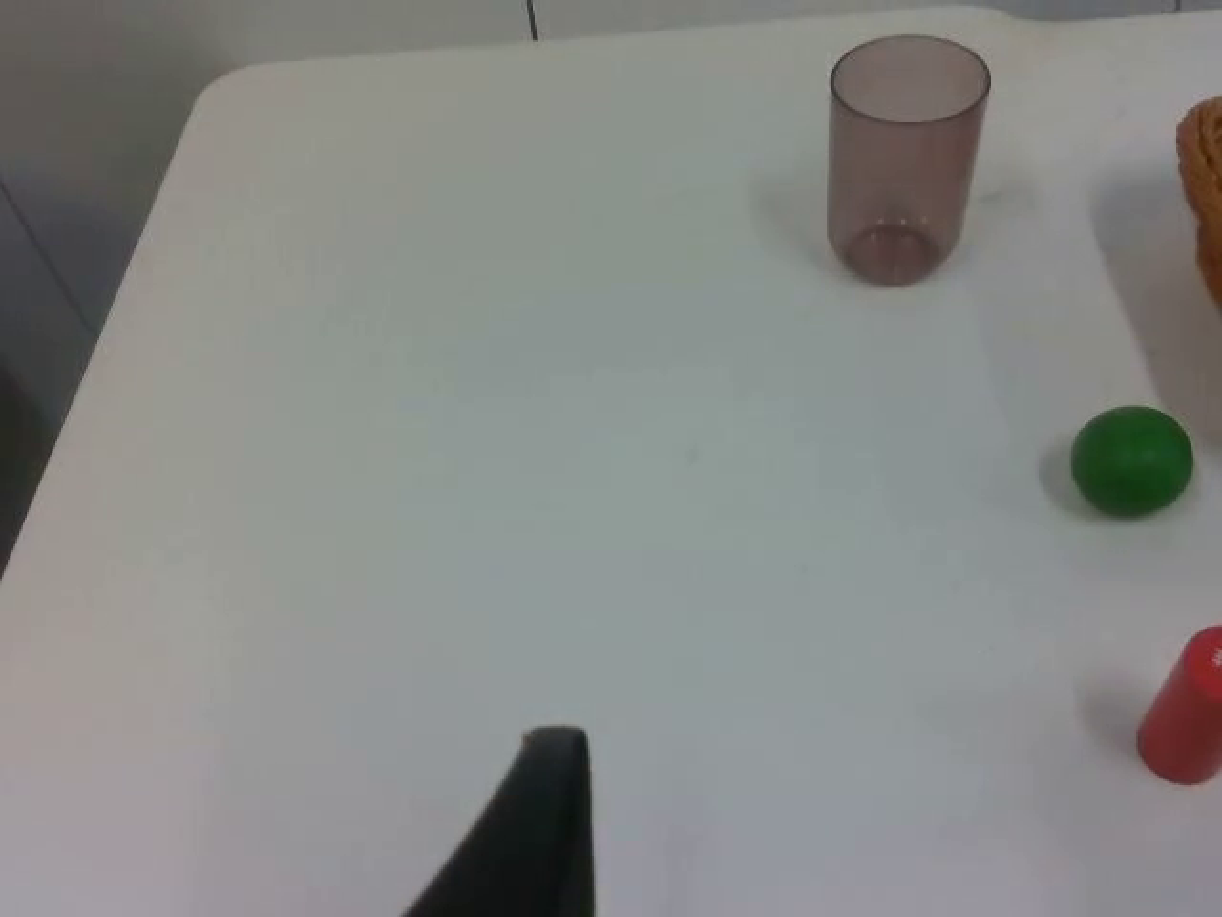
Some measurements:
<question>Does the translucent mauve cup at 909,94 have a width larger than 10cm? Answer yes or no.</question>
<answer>no</answer>
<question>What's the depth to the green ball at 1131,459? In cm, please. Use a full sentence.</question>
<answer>Relative to the camera, the green ball at 1131,459 sits at a depth of 45.1cm.</answer>
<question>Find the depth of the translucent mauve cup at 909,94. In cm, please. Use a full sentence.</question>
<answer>From the viewpoint of this photo, the translucent mauve cup at 909,94 is 55.8cm away.</answer>
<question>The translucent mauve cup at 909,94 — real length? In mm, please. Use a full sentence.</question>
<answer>The estimated length of the translucent mauve cup at 909,94 is 112mm.</answer>
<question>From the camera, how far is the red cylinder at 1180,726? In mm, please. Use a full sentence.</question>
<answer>Seen from the camera, the red cylinder at 1180,726 lies at a depth of 376mm.</answer>
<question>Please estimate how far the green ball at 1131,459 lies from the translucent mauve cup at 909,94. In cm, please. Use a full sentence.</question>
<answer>Going straight from the green ball at 1131,459 to the translucent mauve cup at 909,94 covers 21.3cm.</answer>
